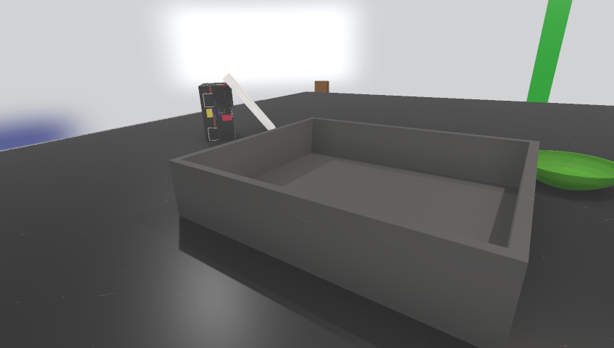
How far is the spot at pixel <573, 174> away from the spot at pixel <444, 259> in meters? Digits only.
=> 0.330
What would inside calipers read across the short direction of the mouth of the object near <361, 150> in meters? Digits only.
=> 0.226
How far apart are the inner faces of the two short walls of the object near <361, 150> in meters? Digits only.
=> 0.271
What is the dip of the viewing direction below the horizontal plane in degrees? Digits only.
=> 21
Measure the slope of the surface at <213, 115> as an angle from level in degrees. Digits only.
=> 90
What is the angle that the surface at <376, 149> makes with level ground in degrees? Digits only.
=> 90
